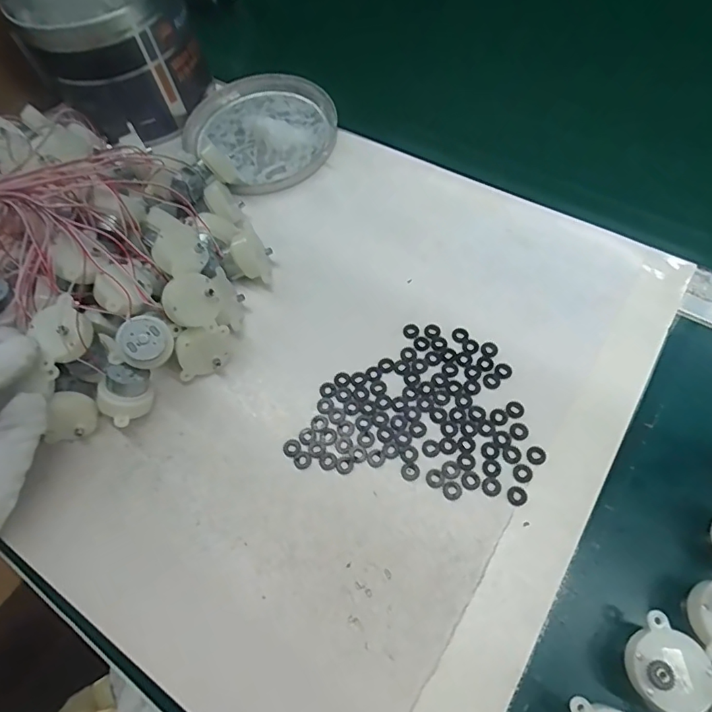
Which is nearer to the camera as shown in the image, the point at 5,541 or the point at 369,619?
the point at 369,619

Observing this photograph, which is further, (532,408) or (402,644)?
(532,408)

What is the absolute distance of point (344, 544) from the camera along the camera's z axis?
0.27 metres

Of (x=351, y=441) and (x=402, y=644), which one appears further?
(x=351, y=441)

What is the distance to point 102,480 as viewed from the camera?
0.963 ft

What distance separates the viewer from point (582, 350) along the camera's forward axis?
0.992 ft

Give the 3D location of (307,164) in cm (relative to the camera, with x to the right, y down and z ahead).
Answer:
(-4.0, -15.8, 39.7)

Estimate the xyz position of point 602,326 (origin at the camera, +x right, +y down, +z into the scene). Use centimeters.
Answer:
(15.8, -1.9, 30.8)

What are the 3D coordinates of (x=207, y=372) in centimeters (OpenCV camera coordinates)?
(-9.8, 1.1, 31.5)

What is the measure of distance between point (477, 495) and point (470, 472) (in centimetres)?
1.3

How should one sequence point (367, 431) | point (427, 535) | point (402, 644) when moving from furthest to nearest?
1. point (367, 431)
2. point (427, 535)
3. point (402, 644)

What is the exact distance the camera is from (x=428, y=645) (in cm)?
24.0

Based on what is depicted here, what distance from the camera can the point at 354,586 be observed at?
0.26 meters

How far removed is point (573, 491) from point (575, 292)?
13.1cm

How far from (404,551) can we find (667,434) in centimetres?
16.7

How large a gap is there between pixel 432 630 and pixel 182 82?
449 millimetres

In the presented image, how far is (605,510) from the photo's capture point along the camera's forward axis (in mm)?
263

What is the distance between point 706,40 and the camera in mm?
685

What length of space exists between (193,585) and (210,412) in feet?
0.33

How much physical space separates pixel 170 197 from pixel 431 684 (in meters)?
0.33

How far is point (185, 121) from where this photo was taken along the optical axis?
1.396 feet

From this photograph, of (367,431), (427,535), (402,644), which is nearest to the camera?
(402,644)

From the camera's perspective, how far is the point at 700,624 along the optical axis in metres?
0.22
